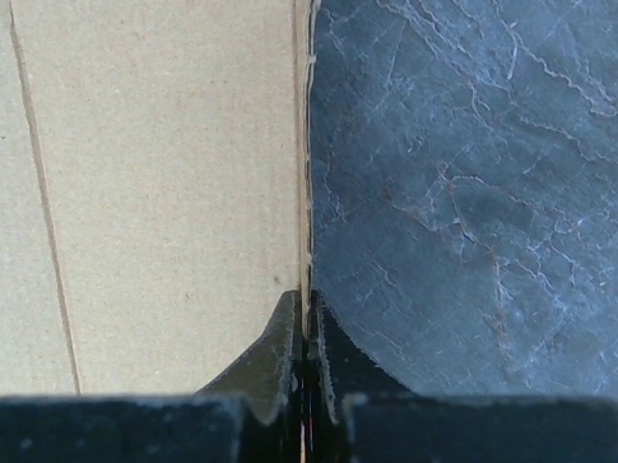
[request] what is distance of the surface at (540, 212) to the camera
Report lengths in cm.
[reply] 17
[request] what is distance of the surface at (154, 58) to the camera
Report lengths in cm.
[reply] 15
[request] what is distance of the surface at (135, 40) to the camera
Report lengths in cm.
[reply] 15
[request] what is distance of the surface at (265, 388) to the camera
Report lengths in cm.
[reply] 8
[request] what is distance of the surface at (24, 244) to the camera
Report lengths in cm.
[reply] 17
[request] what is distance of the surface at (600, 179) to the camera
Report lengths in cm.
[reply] 17
